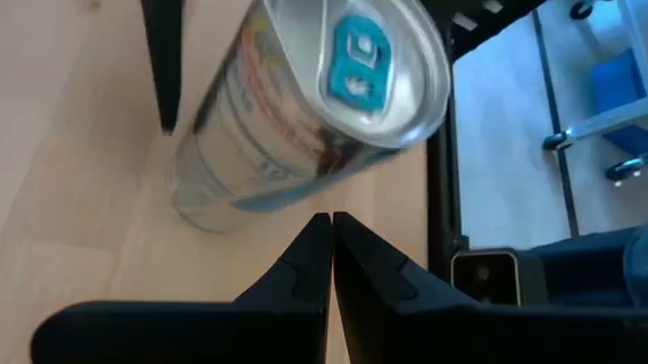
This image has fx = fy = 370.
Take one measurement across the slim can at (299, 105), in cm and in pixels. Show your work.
True size ≈ 4.7 cm
Edges: (251, 4), (335, 179)
Size in pixels = sqrt((335 - 251)^2 + (179 - 4)^2) = 194 px
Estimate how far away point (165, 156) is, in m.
0.19
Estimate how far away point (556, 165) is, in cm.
191.5
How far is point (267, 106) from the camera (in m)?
0.08
